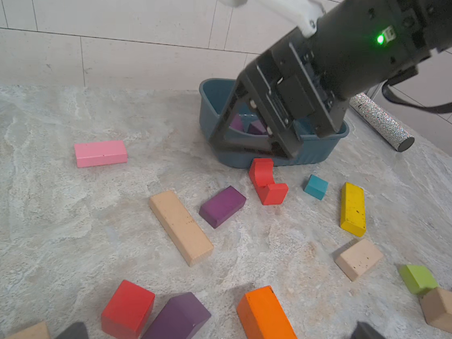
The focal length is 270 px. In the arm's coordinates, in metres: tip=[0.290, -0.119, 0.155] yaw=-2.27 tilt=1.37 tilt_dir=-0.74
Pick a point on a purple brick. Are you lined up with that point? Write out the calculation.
Purple brick: at (174, 327)
Going straight down, the gripper lands: below the picture
Error right in the picture ≈ -0.011 m
Error up in the picture ≈ 0.051 m
Picture right, in the arm's axes = (cos(yaw), sin(yaw)) = (cos(-2.27), sin(-2.27)) = (-0.644, -0.765)
Picture up, in the arm's axes = (-sin(yaw), cos(yaw)) = (0.765, -0.644)
Move = error right × picture right + error up × picture up = -0.011 × (-0.644, -0.765) + 0.051 × (0.765, -0.644) = (0.046, -0.024) m
Goal = tip + move = (0.290, -0.119) + (0.046, -0.024) = (0.336, -0.143) m
Distance to move = √(0.046² + (-0.024)²) = 0.052 m
Lined up (within 0.02 m)? 0.052 ≥ 0.02, so no
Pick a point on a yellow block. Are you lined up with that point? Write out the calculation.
Yellow block: at (353, 209)
Going straight down, the gripper lands: below the picture
Error right in the picture ≈ 0.213 m
Error up in the picture ≈ 0.221 m
Picture right, in the arm's axes = (cos(yaw), sin(yaw)) = (cos(-2.27), sin(-2.27)) = (-0.644, -0.765)
Picture up, in the arm's axes = (-sin(yaw), cos(yaw)) = (0.765, -0.644)
Move = error right × picture right + error up × picture up = 0.213 × (-0.644, -0.765) + 0.221 × (0.765, -0.644) = (0.032, -0.305) m
Goal = tip + move = (0.290, -0.119) + (0.032, -0.305) = (0.322, -0.424) m
Distance to move = √(0.032² + (-0.305)²) = 0.307 m
Lined up (within 0.02 m)? 0.307 ≥ 0.02, so no
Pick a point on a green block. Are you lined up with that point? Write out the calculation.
Green block: at (417, 279)
Going straight down, the gripper lands: below the picture
Error right in the picture ≈ 0.261 m
Error up in the picture ≈ 0.129 m
Picture right, in the arm's axes = (cos(yaw), sin(yaw)) = (cos(-2.27), sin(-2.27)) = (-0.644, -0.765)
Picture up, in the arm's axes = (-sin(yaw), cos(yaw)) = (0.765, -0.644)
Move = error right × picture right + error up × picture up = 0.261 × (-0.644, -0.765) + 0.129 × (0.765, -0.644) = (-0.069, -0.283) m
Goal = tip + move = (0.290, -0.119) + (-0.069, -0.283) = (0.221, -0.402) m
Distance to move = √((-0.069)² + (-0.283)²) = 0.291 m
Lined up (within 0.02 m)? 0.291 ≥ 0.02, so no
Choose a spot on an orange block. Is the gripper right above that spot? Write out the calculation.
Orange block: at (268, 330)
Going straight down, the gripper lands: below the picture
Error right in the picture ≈ 0.065 m
Error up in the picture ≈ 0.055 m
Picture right, in the arm's axes = (cos(yaw), sin(yaw)) = (cos(-2.27), sin(-2.27)) = (-0.644, -0.765)
Picture up, in the arm's axes = (-sin(yaw), cos(yaw)) = (0.765, -0.644)
Move = error right × picture right + error up × picture up = 0.065 × (-0.644, -0.765) + 0.055 × (0.765, -0.644) = (0.000, -0.085) m
Goal = tip + move = (0.290, -0.119) + (0.000, -0.085) = (0.290, -0.204) m
Distance to move = √(0.000² + (-0.085)²) = 0.085 m
Lined up (within 0.02 m)? 0.085 ≥ 0.02, so no
